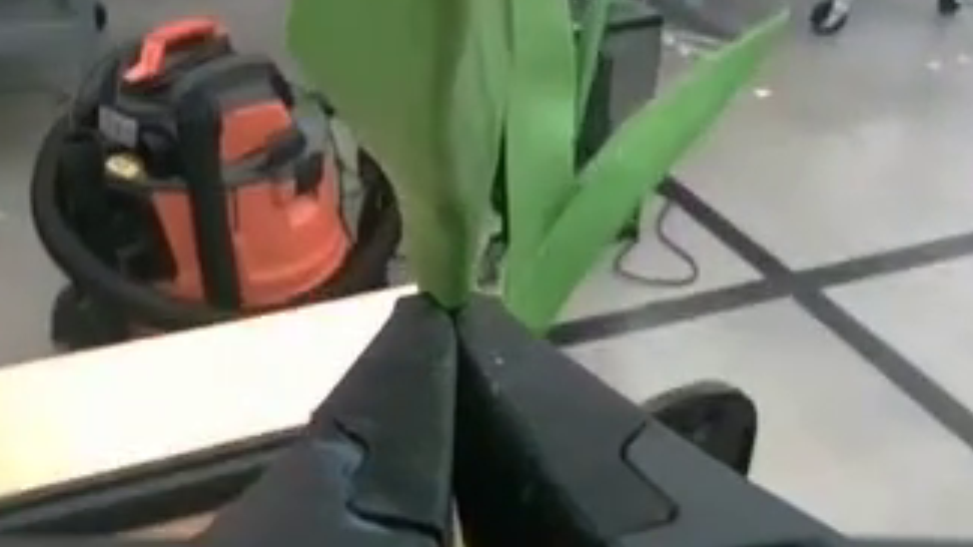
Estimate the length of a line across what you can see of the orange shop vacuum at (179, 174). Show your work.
True span ≈ 51.0 cm
Endpoints: (30, 204), (337, 144)
Apparent span = √((337 − 30)² + (204 − 144)²) = 313 px
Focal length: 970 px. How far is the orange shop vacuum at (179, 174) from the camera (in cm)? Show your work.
Depth = focal length × true span / apparent span = 970 × 51.0 / 313 = 158.1 cm
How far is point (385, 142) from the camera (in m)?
0.099
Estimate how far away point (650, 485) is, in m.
0.065
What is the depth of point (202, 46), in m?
1.655
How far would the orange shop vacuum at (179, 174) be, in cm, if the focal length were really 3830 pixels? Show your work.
Depth = focal length × true span / apparent span = 3830 × 51.0 / 313 = 624.1 cm
